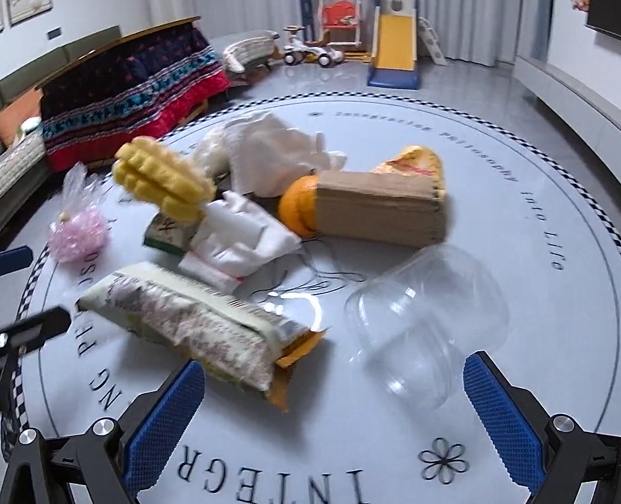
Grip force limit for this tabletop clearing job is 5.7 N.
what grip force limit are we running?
5.7 N
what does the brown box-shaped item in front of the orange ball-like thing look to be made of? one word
Cardboard
For this image, is the camera closer to the spot at (252,403) or not, when compared with the spot at (177,168)? Yes or no?
Yes.
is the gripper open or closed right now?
It's open
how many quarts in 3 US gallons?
12 quarts
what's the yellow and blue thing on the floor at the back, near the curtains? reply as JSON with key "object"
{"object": "toy slide"}
